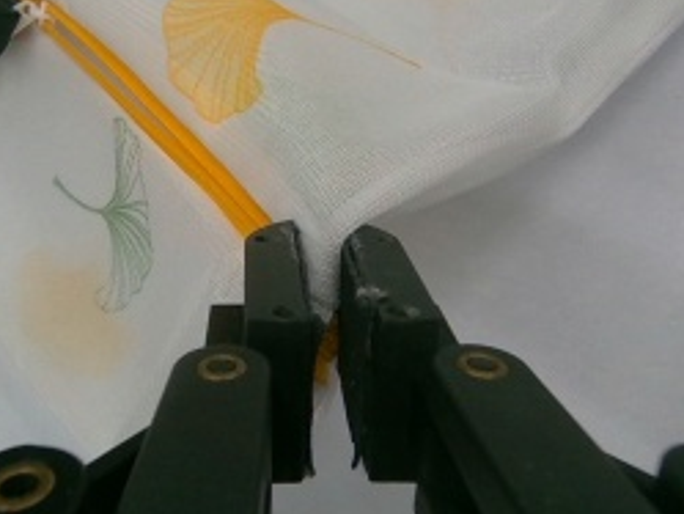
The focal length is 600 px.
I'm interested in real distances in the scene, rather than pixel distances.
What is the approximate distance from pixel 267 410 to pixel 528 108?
96 millimetres

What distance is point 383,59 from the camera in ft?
0.494

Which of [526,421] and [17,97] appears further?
[17,97]

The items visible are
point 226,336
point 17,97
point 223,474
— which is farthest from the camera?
point 17,97

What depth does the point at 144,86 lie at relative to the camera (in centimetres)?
16.9

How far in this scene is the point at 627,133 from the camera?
0.161m

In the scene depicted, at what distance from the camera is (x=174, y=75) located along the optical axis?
0.155 m

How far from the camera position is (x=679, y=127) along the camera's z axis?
0.159m

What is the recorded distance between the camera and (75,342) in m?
0.175

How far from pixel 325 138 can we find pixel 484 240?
0.183ft

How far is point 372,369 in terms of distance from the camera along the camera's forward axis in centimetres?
7.9

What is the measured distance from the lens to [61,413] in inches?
6.67

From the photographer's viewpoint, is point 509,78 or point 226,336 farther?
point 509,78

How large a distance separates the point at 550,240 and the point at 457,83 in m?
0.046

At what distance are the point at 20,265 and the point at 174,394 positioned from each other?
0.153m

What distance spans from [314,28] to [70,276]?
107mm

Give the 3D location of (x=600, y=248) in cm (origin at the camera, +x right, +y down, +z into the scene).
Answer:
(6.3, -0.2, 15.4)

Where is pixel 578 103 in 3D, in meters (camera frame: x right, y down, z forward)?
(0.058, -0.038, 0.153)

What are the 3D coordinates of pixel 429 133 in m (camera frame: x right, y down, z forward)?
(0.018, -0.026, 0.127)

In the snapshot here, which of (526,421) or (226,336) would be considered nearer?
(526,421)

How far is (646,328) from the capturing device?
0.480ft

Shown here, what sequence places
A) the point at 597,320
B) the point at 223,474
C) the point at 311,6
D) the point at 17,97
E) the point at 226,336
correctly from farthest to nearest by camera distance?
the point at 17,97 → the point at 311,6 → the point at 597,320 → the point at 226,336 → the point at 223,474

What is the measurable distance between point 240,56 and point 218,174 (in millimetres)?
30
